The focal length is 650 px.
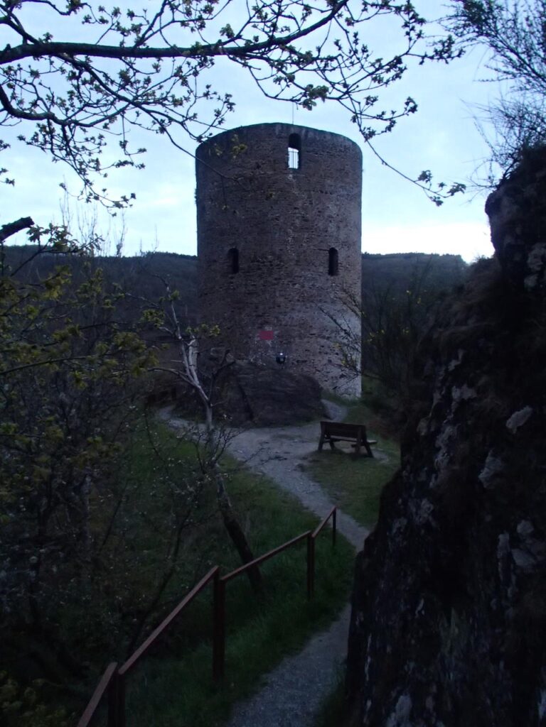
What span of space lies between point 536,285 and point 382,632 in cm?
198

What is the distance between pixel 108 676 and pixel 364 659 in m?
1.58

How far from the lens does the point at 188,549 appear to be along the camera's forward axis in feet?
26.0

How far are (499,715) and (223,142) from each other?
1754 centimetres

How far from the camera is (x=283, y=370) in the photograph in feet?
58.2

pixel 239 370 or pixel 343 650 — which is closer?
pixel 343 650

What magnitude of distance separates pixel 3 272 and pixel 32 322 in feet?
3.37

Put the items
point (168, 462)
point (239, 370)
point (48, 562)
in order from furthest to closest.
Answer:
point (239, 370), point (168, 462), point (48, 562)

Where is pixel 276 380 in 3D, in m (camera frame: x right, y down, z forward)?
(0.10, 0.46, 17.06)

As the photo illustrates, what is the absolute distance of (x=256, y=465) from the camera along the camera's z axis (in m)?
12.1

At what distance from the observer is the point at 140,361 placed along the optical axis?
14.6 feet

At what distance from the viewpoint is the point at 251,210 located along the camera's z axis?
18.4 m

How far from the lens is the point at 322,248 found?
60.6 ft

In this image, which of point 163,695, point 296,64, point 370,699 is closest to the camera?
point 370,699

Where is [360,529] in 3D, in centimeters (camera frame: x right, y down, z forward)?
(112, 214, 830)

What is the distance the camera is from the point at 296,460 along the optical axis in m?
12.5

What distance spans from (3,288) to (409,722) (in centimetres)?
309

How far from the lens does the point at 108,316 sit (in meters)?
7.36

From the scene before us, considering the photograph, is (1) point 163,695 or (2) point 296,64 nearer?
(2) point 296,64

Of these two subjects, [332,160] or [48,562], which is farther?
[332,160]

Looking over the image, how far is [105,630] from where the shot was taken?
6.04 meters

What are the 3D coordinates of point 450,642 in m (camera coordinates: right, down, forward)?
(0.78, 1.22, 2.83)

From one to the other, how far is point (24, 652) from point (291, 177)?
1493 centimetres
